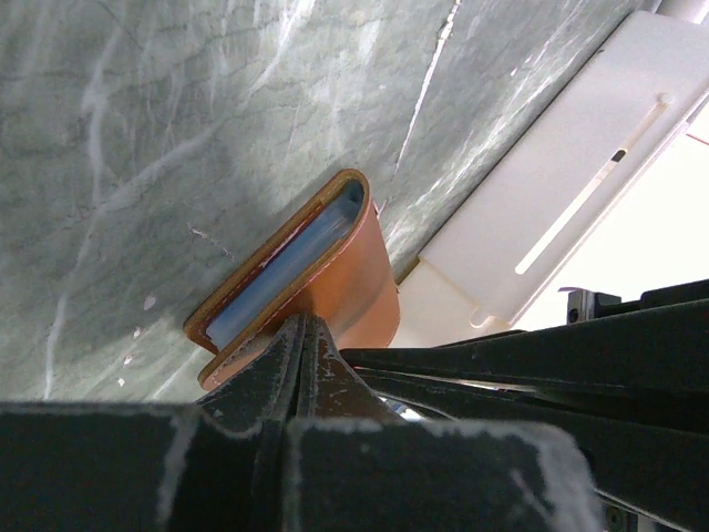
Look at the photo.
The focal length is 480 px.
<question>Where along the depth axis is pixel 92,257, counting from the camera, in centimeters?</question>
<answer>9.7 centimeters</answer>
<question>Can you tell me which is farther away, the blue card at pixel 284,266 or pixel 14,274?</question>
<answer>the blue card at pixel 284,266</answer>
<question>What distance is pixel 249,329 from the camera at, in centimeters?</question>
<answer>14.1 centimeters</answer>
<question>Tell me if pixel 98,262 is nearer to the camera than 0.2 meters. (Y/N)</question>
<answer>Y</answer>
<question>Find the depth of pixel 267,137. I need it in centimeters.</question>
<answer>11.6 centimeters</answer>
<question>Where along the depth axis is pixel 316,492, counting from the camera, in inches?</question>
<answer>1.2 inches</answer>
